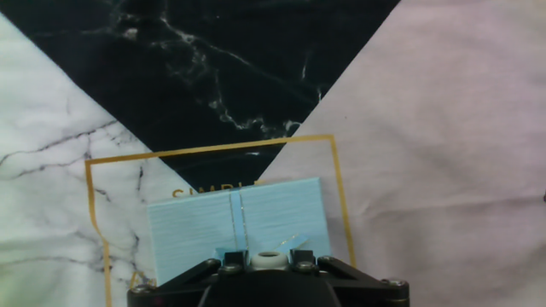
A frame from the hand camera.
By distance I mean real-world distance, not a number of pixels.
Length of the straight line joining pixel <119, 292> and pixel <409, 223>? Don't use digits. Thirty-one centimetres
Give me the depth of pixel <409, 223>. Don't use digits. Forty-one centimetres
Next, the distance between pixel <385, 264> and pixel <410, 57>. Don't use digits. Twenty-two centimetres
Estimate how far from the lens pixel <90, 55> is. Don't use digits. Forty centimetres
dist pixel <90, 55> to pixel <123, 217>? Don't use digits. Seventeen centimetres
